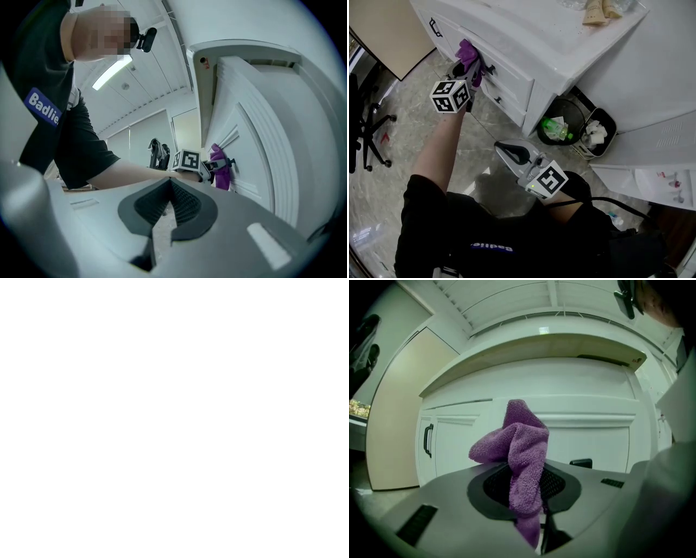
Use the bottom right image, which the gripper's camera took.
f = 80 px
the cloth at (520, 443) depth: 8 cm
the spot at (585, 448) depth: 10 cm
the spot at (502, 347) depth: 13 cm
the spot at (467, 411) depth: 16 cm
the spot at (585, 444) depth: 10 cm
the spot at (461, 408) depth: 17 cm
